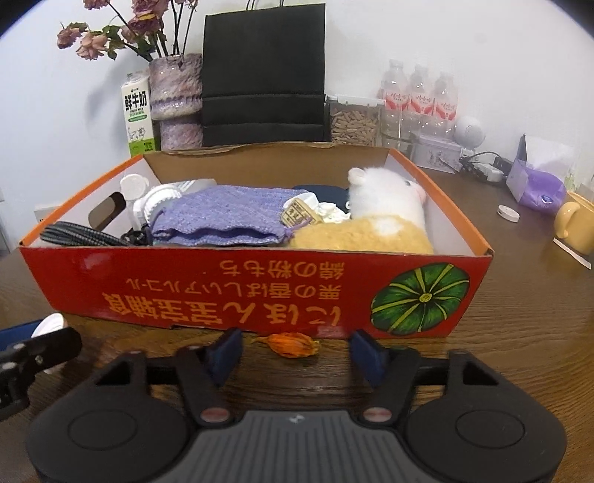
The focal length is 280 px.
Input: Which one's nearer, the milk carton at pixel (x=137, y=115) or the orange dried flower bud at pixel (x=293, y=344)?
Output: the orange dried flower bud
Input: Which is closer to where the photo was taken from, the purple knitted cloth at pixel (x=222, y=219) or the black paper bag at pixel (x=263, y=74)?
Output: the purple knitted cloth
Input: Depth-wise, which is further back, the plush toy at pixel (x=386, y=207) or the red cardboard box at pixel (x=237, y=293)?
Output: the plush toy
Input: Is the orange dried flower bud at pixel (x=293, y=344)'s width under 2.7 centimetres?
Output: yep
